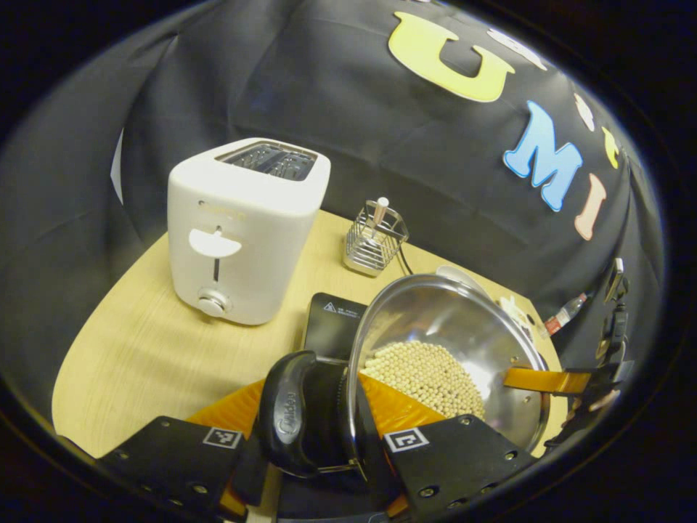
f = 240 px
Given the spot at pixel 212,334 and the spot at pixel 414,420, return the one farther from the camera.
spot at pixel 212,334

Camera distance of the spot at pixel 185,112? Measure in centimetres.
29.5

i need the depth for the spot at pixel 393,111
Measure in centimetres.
35.6

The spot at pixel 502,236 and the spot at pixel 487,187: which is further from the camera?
spot at pixel 502,236

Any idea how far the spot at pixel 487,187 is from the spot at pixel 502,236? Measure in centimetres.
14.8

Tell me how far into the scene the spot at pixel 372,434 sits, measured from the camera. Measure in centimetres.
7.4

